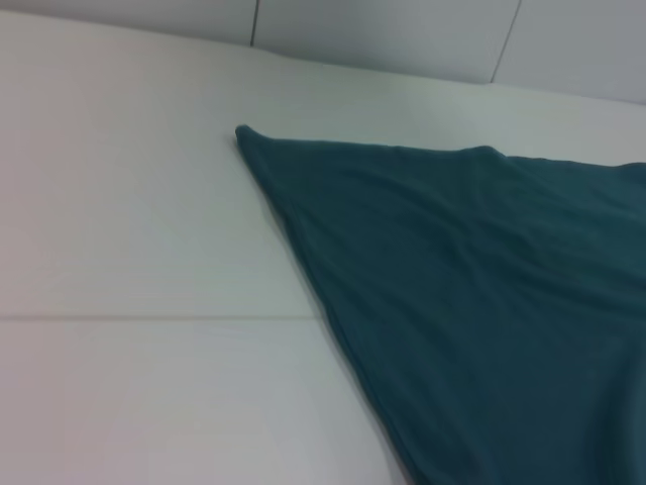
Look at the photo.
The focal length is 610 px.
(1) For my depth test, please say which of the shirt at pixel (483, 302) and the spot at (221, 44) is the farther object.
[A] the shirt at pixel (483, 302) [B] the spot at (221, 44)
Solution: [B] the spot at (221, 44)
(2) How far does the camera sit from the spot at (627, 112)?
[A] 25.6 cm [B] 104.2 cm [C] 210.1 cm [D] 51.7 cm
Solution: [B] 104.2 cm
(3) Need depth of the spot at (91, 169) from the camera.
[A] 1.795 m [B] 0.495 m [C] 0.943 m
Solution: [B] 0.495 m
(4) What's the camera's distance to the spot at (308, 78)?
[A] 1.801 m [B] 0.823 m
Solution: [B] 0.823 m
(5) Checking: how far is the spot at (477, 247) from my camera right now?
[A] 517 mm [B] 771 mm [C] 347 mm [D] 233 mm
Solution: [A] 517 mm
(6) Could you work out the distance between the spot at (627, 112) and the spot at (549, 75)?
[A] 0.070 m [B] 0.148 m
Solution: [B] 0.148 m
